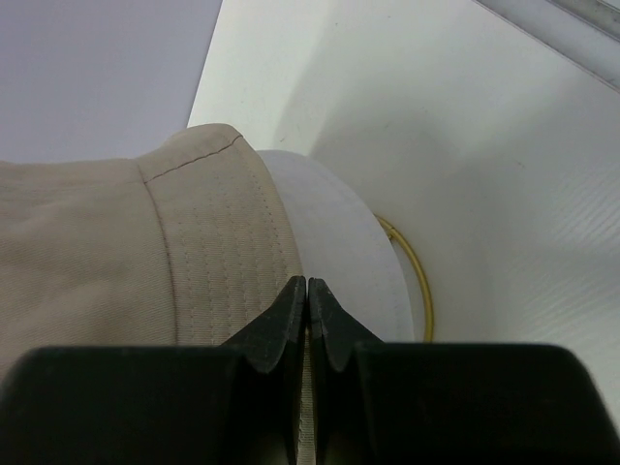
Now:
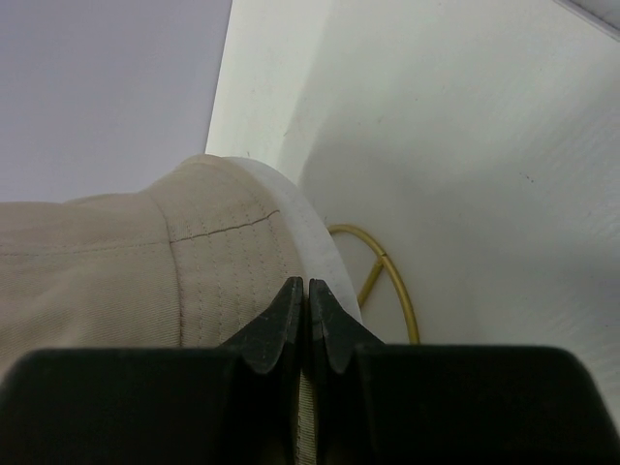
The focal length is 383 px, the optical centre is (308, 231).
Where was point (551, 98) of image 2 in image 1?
[539, 108]
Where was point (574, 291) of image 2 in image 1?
[563, 244]
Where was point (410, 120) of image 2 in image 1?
[419, 126]
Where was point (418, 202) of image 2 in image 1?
[428, 192]
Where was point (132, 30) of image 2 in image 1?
[119, 42]
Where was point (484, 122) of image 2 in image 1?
[486, 126]
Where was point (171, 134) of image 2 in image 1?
[147, 145]
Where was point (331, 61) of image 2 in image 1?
[338, 78]
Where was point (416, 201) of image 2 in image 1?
[426, 190]
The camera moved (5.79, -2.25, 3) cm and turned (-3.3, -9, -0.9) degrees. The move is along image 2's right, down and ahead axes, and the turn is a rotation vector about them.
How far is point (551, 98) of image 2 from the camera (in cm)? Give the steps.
In image 1: (539, 108)
Lens distortion: small
With the camera's turn undone = (539, 108) rotated by (3.3, 9, 0.9) degrees = (640, 71)
Shift in x = 640 - 551 = 89 px
Pixels from centre = 640 - 308 = 332 px
Depth = (focal length × move right - pixels from centre × move ahead) / shift = (383 × 5.79 - 332 × 3) / 89 = (2217.57 - 996) / 89 = 1221.57 / 89 = 13.7 cm
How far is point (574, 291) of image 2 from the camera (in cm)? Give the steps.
In image 1: (563, 244)
Lens distortion: small
With the camera's turn undone = (563, 244) rotated by (3.3, 9, 0.9) degrees = (661, 227)
Shift in x = 661 - 574 = 87 px
Pixels from centre = 661 - 308 = 353 px
Depth = (focal length × move right - pixels from centre × move ahead) / shift = (383 × 5.79 - 353 × 3) / 87 = (2217.57 - 1059) / 87 = 1158.57 / 87 = 13.3 cm
